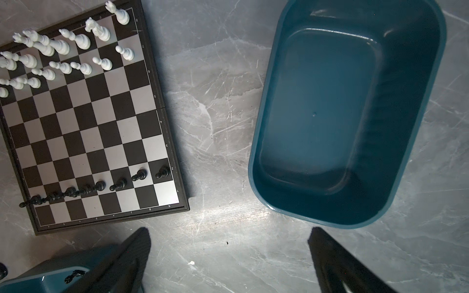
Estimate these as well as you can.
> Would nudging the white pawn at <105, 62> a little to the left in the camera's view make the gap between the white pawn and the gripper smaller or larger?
Larger.
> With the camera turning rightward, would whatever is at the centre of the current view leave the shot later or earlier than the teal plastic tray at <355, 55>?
Earlier.
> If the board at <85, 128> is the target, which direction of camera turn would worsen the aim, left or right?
Right.
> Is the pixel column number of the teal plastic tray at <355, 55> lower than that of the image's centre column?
No.
